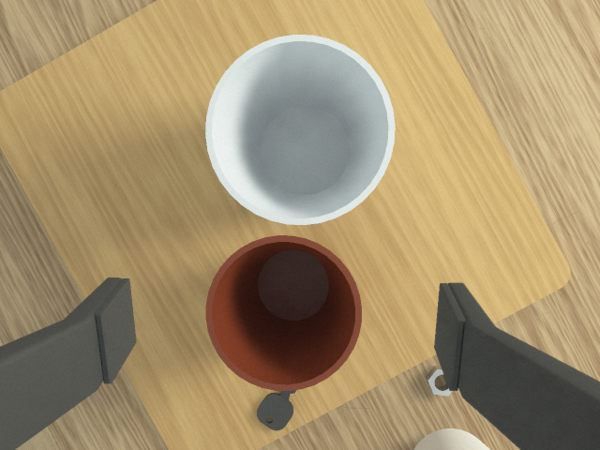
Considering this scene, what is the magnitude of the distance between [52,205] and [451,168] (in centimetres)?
25.5

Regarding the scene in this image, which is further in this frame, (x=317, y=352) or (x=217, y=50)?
(x=217, y=50)

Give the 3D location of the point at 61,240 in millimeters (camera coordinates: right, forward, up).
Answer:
(-154, 361, -10)

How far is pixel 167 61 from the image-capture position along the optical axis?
1.164ft

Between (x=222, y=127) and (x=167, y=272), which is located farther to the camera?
(x=167, y=272)

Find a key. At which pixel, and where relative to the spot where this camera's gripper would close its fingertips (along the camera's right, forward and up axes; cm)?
[276,410], offset (-1.1, 19.5, -9.2)

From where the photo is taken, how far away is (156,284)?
36.0 cm

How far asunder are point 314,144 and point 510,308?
160 millimetres

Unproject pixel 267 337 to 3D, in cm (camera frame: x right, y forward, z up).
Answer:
(-1.8, 31.4, -6.3)

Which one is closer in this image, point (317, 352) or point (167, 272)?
point (317, 352)

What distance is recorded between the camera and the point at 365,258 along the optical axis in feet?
1.16

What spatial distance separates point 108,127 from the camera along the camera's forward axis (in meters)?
0.36

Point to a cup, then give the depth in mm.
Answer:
(300,129), 349 mm

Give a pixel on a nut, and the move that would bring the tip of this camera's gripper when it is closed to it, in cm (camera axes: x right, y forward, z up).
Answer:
[431,380], offset (8.7, 18.9, -7.1)

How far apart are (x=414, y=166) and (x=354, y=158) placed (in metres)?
0.05

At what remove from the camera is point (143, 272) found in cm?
36.0

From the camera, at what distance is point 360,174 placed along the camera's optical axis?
293 mm

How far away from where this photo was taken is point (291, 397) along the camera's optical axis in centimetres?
35.9

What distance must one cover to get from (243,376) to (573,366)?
0.22 metres

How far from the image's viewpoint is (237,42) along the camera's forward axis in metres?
0.35
